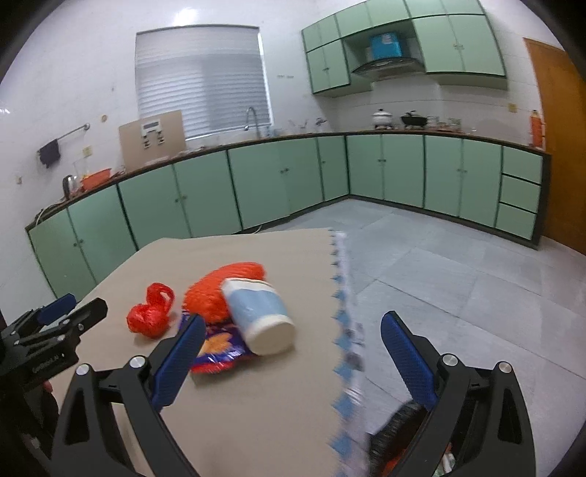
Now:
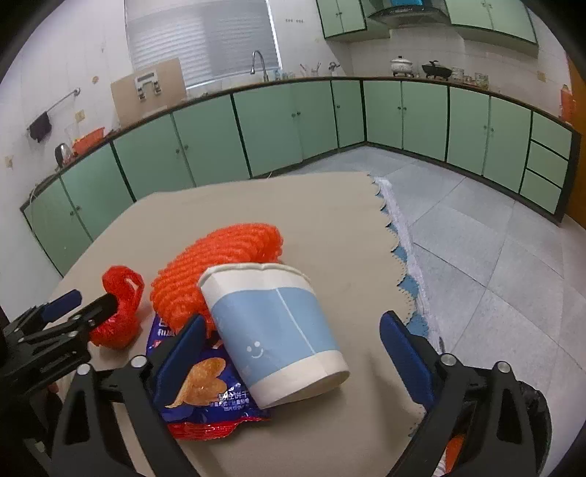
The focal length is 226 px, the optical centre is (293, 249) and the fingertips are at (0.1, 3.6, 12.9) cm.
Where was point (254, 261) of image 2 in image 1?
[249, 278]
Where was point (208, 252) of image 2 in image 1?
[221, 276]
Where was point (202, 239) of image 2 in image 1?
[216, 270]
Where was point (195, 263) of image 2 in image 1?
[214, 281]
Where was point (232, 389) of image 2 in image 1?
[234, 345]
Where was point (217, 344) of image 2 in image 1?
[224, 327]
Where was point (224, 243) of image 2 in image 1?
[231, 272]
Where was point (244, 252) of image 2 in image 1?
[243, 276]
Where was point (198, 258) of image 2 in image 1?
[216, 279]
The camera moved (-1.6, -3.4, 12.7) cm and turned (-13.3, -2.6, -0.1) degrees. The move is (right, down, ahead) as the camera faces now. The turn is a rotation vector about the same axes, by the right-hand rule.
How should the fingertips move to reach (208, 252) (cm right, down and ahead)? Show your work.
Same point in image 1: (221, 276)
Lens distortion: small
Without the rotation = (221, 276) rotated by (13.3, 2.6, 0.1) degrees = (232, 223)
Shift in y = 223 − 252 = -29 px
Pixels from centre = 223 − 249 = -26 px
Depth = (focal length × move down − pixels from centre × move ahead) / shift = (226 × (-3.4) − (-26) × 12.7) / (-29) = (-768.4 − (-330.2)) / (-29) = -438.2 / (-29) = 15.1 cm
Right of the camera ≈ -6.0 cm
Down from the camera ≈ 0.2 cm
Offset = (right, down, depth) − fingertips = (-6.0, 0.2, 15.1) − (0.1, 3.6, 12.9) = (-6.1, -3.4, 2.2) cm
Between the fingers? no
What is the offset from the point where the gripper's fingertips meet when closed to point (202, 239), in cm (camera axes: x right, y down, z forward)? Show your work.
Same point in image 1: (216, 270)
Lens distortion: small
Without the rotation = (216, 270) rotated by (13.3, 2.6, 0.1) degrees = (227, 217)
Shift in x = 227 − 202 = 25 px
Pixels from centre = 227 − 293 = -66 px
Depth = (focal length × move right − pixels from centre × move ahead) / shift = (226 × (-1.6) − (-66) × 12.7) / 25 = (-361.6 − (-838.2)) / 25 = 476.6 / 25 = 19.1 cm
Right of the camera ≈ -8.1 cm
Down from the camera ≈ -0.9 cm
Offset = (right, down, depth) − fingertips = (-8.1, -0.9, 19.1) − (0.1, 3.6, 12.9) = (-8.2, -4.5, 6.2) cm
Between the fingers? no
